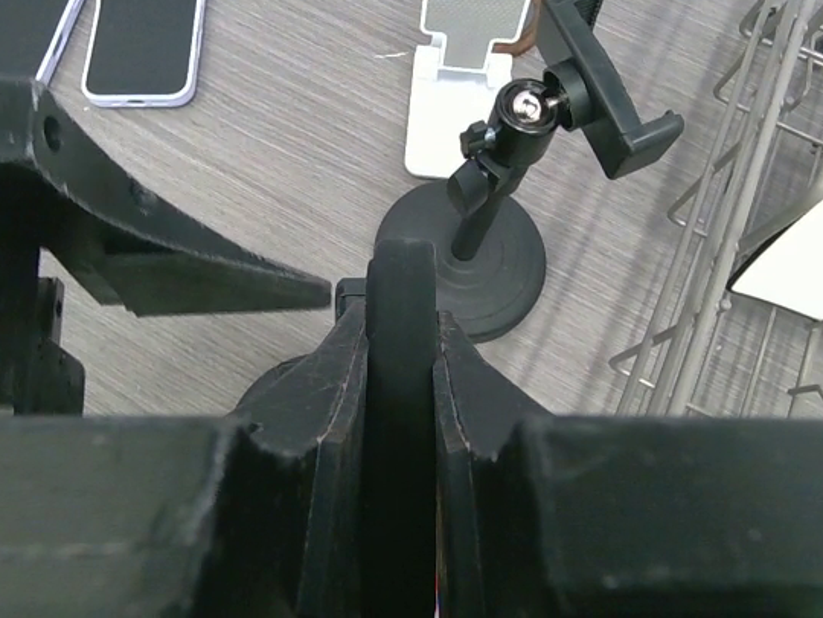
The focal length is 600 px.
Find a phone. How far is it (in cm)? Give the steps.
Pixel: (147, 31)
Edge pixels: (96, 16), (202, 28)
Span in the image = √((202 − 96)² + (28 − 16)²) = 107 px
Physical span ≈ 7.7 cm
Depth = focal length × physical span / span in the image = 600 × 7.7 / 107 = 43.2 cm
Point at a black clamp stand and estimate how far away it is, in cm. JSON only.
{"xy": [506, 251], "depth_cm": 38.1}
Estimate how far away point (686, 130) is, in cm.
44.5
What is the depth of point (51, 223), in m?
0.141
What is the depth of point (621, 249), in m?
0.406
